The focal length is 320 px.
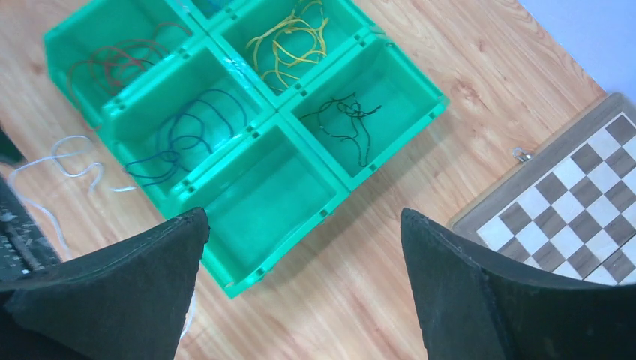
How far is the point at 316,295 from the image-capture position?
15.81 inches

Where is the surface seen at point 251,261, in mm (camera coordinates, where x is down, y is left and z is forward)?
(104, 79, 404)

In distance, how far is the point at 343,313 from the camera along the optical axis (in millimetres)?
399

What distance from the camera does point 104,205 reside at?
0.412m

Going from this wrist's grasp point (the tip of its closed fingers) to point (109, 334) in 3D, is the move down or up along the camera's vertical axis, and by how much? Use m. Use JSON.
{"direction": "down", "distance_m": 0.021}

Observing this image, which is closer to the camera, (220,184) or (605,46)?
(220,184)

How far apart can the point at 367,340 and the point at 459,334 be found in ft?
1.137

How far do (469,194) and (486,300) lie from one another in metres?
0.383

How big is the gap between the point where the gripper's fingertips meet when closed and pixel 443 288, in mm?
70

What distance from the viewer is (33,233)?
41.0cm

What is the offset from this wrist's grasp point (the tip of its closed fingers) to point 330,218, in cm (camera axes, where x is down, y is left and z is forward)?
(3.4, -2.6, 26.5)

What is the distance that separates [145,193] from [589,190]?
542mm

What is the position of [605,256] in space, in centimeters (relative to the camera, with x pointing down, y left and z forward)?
(9.4, -35.2, 38.6)

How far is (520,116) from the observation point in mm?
434

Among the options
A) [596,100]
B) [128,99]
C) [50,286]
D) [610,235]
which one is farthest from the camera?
[596,100]

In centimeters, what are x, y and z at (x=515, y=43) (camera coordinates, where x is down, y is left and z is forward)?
(-18.9, -28.2, 44.8)

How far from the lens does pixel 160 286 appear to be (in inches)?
4.09

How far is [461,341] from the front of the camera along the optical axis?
86mm

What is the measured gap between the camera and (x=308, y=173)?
418mm

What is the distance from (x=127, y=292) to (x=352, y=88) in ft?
1.289

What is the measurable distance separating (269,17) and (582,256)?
482 millimetres

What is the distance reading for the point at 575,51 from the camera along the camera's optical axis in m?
0.437

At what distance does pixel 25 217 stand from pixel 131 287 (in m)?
0.458

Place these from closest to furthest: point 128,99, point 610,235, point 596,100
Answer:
1. point 128,99
2. point 610,235
3. point 596,100

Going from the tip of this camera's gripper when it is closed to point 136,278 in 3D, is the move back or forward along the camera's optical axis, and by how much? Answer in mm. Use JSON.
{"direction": "back", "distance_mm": 59}

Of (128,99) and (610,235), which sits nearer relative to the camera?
(128,99)

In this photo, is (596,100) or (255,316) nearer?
(255,316)
